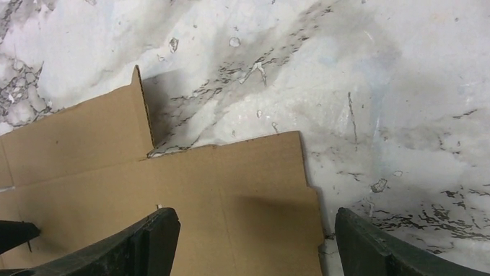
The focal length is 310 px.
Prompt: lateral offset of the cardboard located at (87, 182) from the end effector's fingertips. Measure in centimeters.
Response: Left: 13.1 centimeters

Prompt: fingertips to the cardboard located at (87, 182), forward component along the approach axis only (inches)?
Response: 2.6 inches

